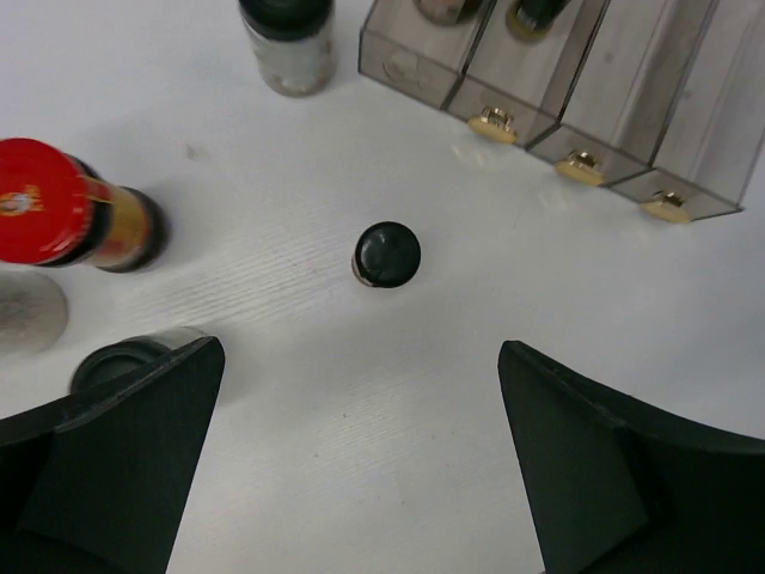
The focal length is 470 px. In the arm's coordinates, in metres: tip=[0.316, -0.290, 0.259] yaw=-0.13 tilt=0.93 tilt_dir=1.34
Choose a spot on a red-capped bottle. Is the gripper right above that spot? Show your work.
Red-capped bottle: at (49, 203)
Where the gripper would land: (332, 327)
Offset right in the picture ≈ -0.152 m
Offset up in the picture ≈ 0.066 m
Picture right, in the arm's axes = (cos(yaw), sin(yaw)) = (cos(-0.13), sin(-0.13)) = (0.992, -0.130)
Picture up, in the arm's axes = (-sin(yaw), cos(yaw)) = (0.130, 0.992)
Move = offset right × picture right + offset up × picture up = -0.152 × (0.992, -0.130) + 0.066 × (0.130, 0.992) = (-0.142, 0.085) m
New position = tip + move = (0.316, -0.290) + (-0.142, 0.085) = (0.174, -0.205) m
Distance to move = √((-0.142)² + 0.085²) = 0.165 m
Lined up (within 0.02 m)? 0.165 ≥ 0.02, so no
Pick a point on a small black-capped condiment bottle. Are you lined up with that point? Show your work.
Small black-capped condiment bottle: at (387, 255)
Where the gripper would land: (332, 327)
Offset right in the picture ≈ 0.028 m
Offset up in the picture ≈ 0.046 m
Picture right, in the arm's axes = (cos(yaw), sin(yaw)) = (cos(-0.13), sin(-0.13)) = (0.992, -0.130)
Picture up, in the arm's axes = (-sin(yaw), cos(yaw)) = (0.130, 0.992)
Move = offset right × picture right + offset up × picture up = 0.028 × (0.992, -0.130) + 0.046 × (0.130, 0.992) = (0.034, 0.042) m
New position = tip + move = (0.316, -0.290) + (0.034, 0.042) = (0.350, -0.248) m
Distance to move = √(0.034² + 0.042²) = 0.054 m
Lined up (within 0.02 m)? 0.054 ≥ 0.02, so no
